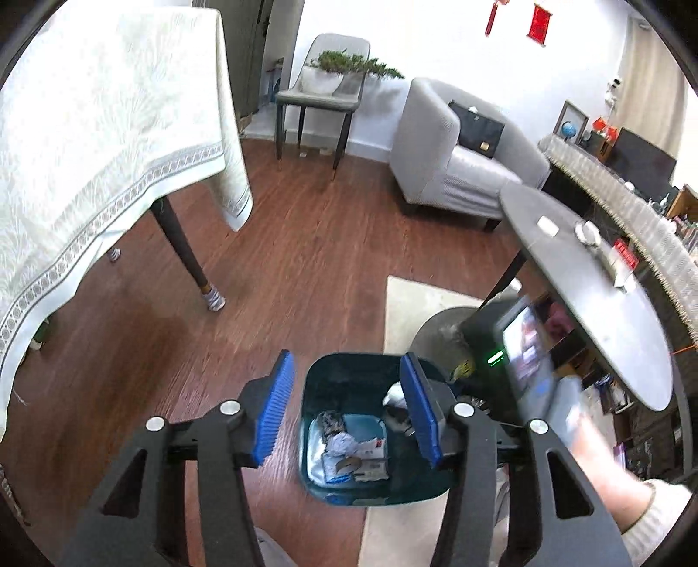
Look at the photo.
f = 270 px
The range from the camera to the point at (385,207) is 125.3 centimeters.
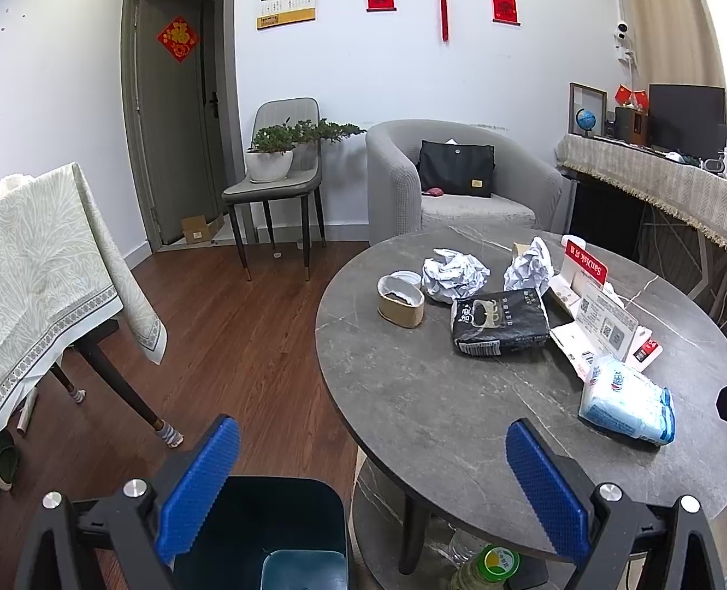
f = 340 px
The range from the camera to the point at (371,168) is 123.8 centimeters.
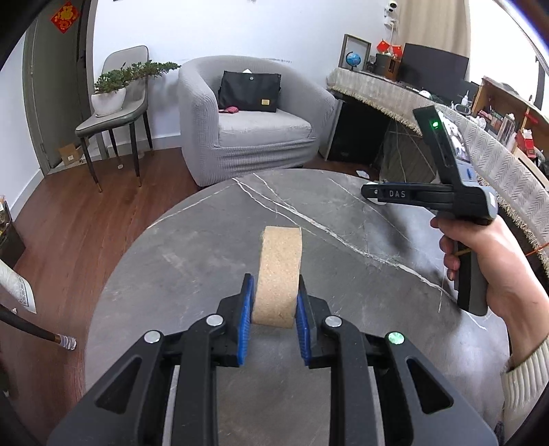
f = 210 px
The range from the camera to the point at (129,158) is 124.1 centimeters.
